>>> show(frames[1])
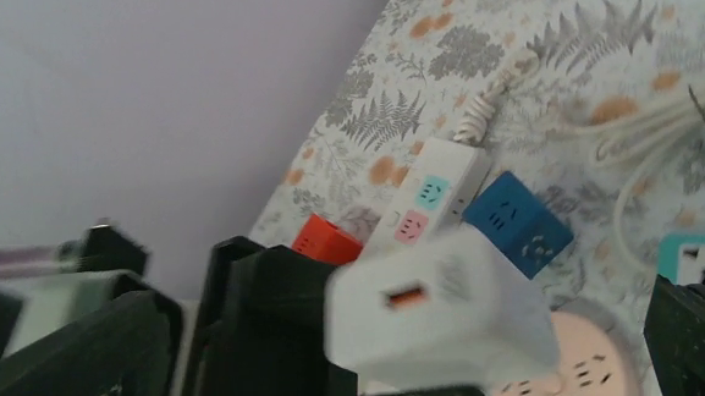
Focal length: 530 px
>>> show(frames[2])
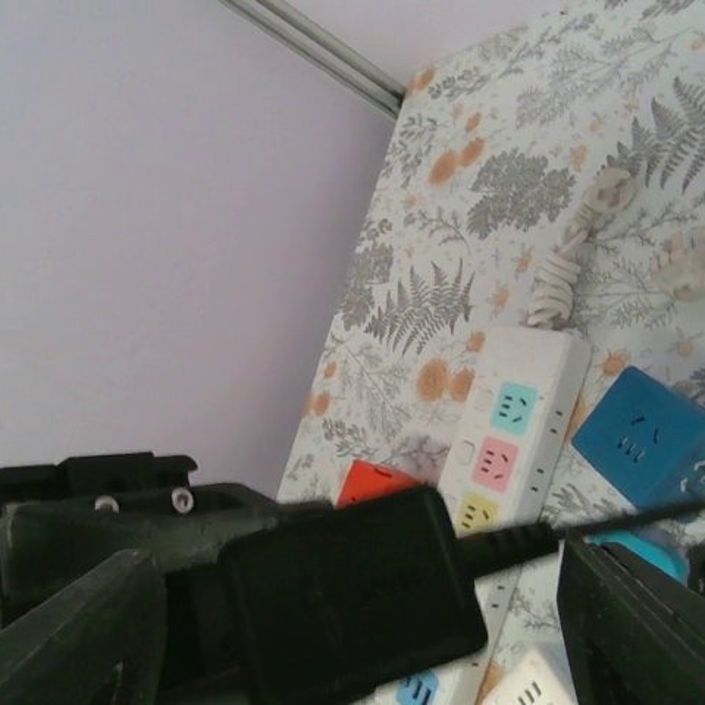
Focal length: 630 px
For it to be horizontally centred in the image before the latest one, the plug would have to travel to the left.
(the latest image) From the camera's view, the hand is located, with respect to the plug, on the left.
